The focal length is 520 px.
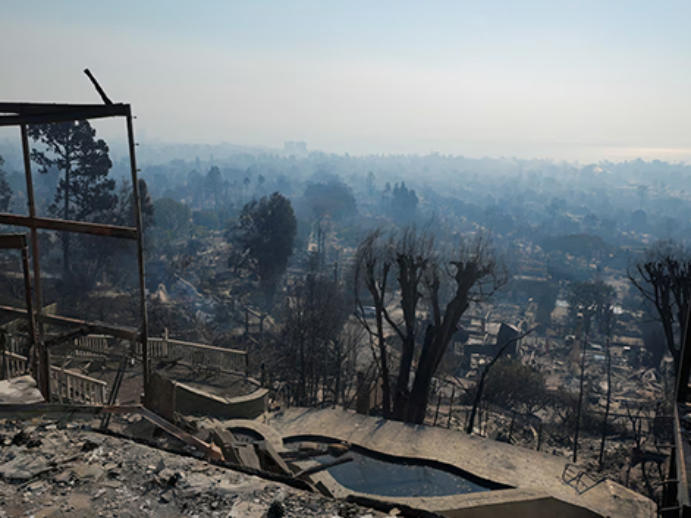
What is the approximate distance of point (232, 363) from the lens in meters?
13.2

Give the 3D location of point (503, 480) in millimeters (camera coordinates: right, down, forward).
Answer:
(2296, 3209, 7406)

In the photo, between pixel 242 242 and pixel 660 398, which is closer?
pixel 660 398

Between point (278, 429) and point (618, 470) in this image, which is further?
point (618, 470)

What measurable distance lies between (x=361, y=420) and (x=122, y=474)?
599 cm

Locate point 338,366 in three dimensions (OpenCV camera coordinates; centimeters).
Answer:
(-28, 429, 2068)

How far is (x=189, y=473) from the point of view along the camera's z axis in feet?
14.4

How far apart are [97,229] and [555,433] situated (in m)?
18.8

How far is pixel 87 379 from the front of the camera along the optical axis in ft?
26.2

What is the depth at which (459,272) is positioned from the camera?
1413 cm

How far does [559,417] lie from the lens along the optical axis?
2374cm

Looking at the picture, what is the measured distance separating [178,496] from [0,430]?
88.3 inches

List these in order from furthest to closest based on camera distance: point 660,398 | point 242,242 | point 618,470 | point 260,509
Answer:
point 242,242
point 660,398
point 618,470
point 260,509

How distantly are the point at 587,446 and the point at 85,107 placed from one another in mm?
19318

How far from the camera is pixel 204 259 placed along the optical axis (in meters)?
57.0

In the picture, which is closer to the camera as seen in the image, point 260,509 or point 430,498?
point 260,509

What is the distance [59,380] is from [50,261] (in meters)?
32.0

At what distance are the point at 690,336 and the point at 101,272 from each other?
1493 inches

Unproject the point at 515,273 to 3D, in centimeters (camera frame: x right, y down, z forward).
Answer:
(2193, 191, 6604)

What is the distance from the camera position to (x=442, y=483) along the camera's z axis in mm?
7545

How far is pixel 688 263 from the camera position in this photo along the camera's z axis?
505 inches

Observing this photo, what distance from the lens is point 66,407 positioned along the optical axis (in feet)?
18.7

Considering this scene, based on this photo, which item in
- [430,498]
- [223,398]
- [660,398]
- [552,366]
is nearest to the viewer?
[430,498]
